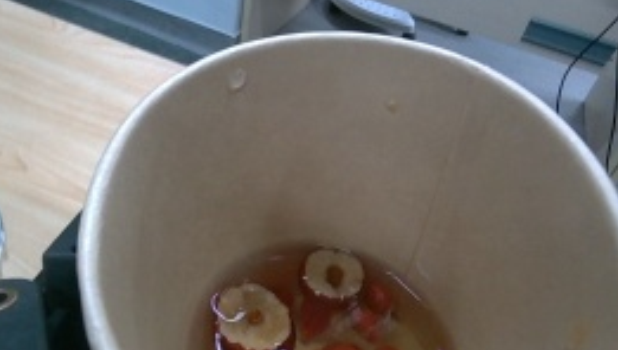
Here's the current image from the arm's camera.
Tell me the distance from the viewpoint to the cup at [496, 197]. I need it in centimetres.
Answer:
Around 9.7 cm.
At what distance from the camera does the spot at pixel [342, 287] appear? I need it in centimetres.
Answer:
The depth is 13.6 cm.
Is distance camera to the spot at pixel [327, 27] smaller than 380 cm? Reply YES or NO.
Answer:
YES
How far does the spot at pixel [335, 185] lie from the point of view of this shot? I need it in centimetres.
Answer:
Close to 12.9 cm.
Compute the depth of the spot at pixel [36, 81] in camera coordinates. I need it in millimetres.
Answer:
It's about 424 mm away.
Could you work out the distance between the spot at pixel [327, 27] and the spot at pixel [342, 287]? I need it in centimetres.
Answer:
roughly 193.2 cm
